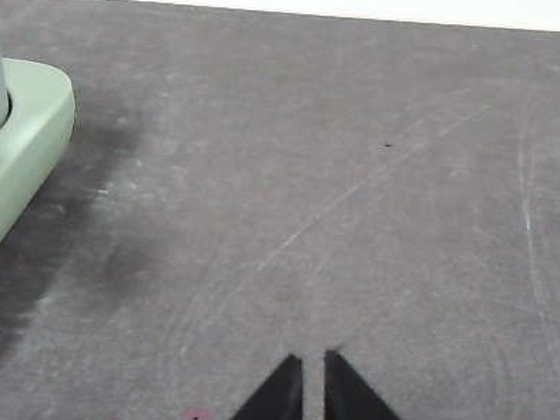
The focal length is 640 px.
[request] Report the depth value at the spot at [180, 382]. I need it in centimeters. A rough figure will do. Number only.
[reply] 26
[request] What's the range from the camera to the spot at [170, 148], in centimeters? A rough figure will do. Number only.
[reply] 43
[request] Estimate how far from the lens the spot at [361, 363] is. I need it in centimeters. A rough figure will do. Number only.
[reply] 28
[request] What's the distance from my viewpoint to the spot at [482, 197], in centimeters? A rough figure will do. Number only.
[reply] 40
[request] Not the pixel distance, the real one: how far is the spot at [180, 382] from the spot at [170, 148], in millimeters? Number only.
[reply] 199
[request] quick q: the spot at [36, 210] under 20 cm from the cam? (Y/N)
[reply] N
